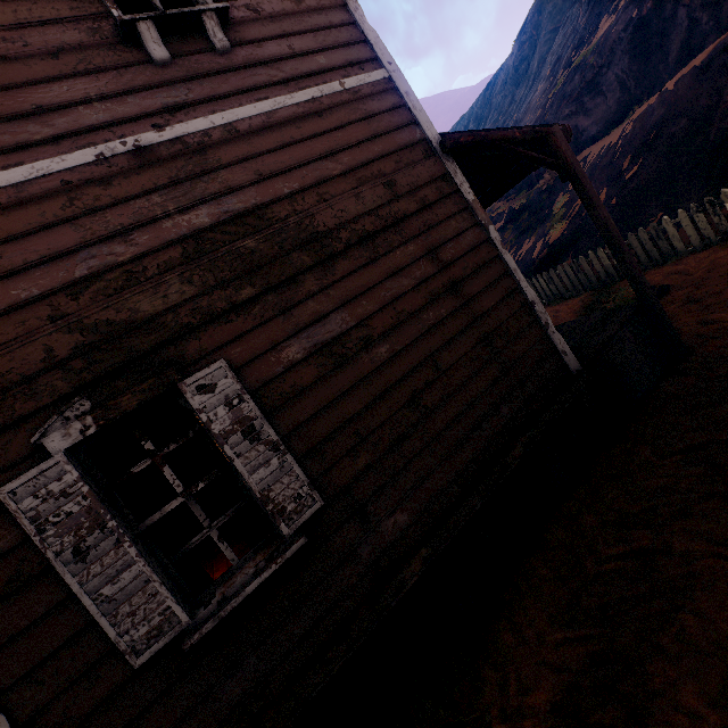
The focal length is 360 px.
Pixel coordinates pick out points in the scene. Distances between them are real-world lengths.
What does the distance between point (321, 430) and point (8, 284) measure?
232 centimetres

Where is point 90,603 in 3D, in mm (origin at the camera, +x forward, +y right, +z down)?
(2213, -1663, 1456)

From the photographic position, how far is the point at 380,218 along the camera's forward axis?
3.61 m

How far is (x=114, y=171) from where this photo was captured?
2723mm

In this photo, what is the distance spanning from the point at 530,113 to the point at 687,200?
873 inches

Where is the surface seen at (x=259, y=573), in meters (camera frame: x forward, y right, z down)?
(2.54, -0.73, 1.46)

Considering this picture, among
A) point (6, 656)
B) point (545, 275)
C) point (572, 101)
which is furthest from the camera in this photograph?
point (572, 101)

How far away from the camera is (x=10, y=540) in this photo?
7.08 ft

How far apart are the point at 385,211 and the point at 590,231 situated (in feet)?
38.4

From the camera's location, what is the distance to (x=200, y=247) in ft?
9.49

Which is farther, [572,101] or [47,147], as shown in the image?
[572,101]

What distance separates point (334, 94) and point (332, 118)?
0.95 feet

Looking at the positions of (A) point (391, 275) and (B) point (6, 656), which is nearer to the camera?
(B) point (6, 656)

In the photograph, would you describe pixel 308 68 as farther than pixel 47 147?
Yes

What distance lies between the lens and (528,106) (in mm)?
28016

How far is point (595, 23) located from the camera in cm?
2189

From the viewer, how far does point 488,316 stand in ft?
12.9

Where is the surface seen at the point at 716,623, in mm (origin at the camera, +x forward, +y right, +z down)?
(2289, 2214, 1635)

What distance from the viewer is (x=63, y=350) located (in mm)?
2412

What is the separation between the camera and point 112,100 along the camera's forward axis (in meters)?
2.82

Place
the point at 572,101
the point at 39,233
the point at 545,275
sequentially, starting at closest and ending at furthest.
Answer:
the point at 39,233, the point at 545,275, the point at 572,101

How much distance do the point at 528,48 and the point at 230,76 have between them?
49.8 metres

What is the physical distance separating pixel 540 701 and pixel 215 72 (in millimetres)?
5493
